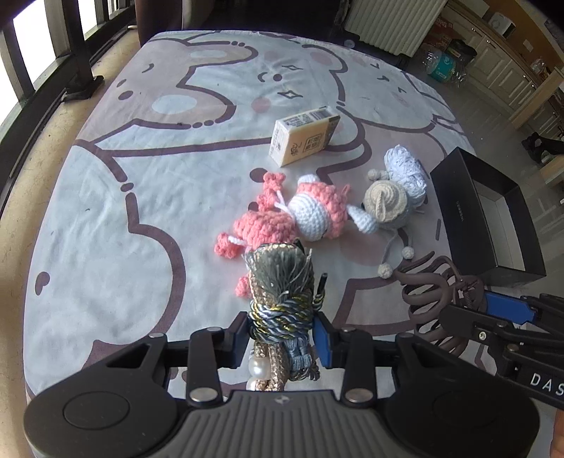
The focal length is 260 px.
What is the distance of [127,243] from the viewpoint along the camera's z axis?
0.215m

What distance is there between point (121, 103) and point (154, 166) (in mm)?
157

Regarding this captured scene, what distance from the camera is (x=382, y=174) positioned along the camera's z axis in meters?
0.294

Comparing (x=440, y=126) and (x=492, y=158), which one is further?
(x=492, y=158)

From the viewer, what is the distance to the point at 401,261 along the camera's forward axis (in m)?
0.268

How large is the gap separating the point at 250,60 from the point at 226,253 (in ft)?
1.180

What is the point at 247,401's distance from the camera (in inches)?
2.28

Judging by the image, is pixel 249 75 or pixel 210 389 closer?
pixel 210 389

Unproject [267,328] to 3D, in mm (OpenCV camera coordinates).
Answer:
(-7, 36, 128)

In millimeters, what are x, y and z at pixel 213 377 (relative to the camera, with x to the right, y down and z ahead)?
(-19, 35, 68)

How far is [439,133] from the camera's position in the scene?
40.1 centimetres

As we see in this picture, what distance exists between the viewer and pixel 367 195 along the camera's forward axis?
0.250 m

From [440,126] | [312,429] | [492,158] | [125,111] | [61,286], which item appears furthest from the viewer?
[492,158]

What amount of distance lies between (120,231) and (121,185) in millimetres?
55

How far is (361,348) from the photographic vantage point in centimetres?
8.5

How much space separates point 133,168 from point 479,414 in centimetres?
32.3

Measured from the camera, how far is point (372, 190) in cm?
24.3

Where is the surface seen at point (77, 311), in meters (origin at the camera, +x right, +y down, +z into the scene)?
(-0.186, 0.049, 0.184)

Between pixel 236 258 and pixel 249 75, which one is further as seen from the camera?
pixel 249 75

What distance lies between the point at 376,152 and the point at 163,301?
0.314 meters

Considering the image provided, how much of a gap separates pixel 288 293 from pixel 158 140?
0.825 ft

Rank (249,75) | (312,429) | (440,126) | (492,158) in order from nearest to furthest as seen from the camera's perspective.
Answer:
1. (312,429)
2. (249,75)
3. (440,126)
4. (492,158)

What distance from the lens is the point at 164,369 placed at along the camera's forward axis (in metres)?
0.079
